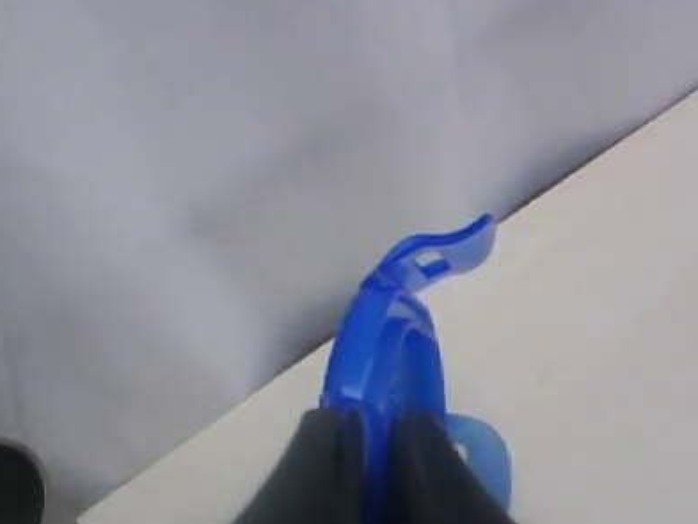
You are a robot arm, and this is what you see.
The additional distance from the camera to pixel (356,174), beyond pixel (640,468), is 85 mm.
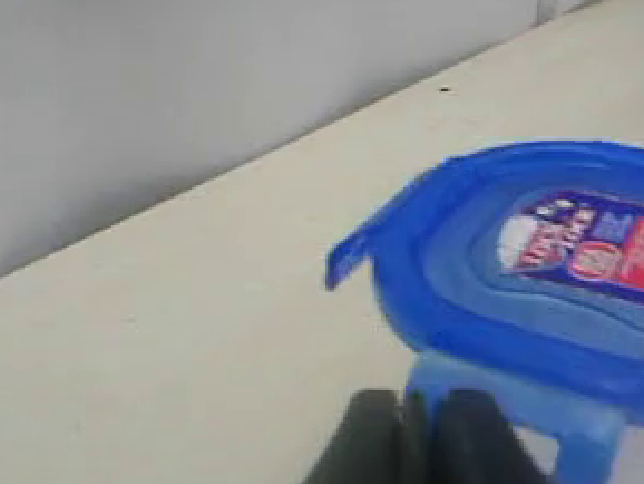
The additional distance from the camera to pixel (371,137), beyond the blue lid at (620,335), is 488 mm.
